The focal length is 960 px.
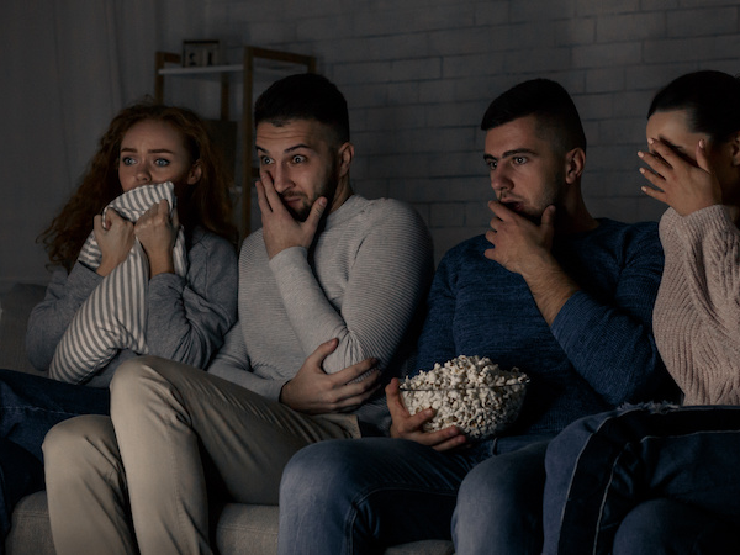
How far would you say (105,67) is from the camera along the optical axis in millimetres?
4105

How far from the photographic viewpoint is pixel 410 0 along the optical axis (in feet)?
13.8

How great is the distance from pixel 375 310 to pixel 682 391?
65 centimetres

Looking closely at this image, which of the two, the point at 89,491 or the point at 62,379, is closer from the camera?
the point at 89,491

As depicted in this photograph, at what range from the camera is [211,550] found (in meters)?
1.83

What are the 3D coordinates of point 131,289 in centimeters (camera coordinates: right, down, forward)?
(-58, 3, 233)

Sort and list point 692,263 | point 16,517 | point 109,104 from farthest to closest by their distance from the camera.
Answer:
1. point 109,104
2. point 16,517
3. point 692,263

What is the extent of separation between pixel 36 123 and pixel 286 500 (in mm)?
2932

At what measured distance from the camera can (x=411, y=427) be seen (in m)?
1.79

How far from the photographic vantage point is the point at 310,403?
2.07 metres

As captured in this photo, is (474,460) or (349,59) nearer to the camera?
(474,460)

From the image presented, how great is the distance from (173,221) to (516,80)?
2000mm

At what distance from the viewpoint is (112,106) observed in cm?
409

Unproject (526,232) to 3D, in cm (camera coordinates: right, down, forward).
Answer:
(33, -9, 200)

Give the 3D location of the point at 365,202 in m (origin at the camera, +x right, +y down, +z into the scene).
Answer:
(-0.01, -0.18, 2.32)

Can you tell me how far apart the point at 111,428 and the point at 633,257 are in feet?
3.71

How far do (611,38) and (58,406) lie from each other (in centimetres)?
263

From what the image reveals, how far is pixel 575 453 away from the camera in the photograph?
1405mm

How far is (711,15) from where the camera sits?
3.63 m

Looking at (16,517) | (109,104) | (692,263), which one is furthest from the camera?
(109,104)

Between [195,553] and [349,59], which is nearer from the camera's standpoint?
[195,553]

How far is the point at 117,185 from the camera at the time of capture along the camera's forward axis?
2.76m

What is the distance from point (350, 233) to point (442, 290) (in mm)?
271
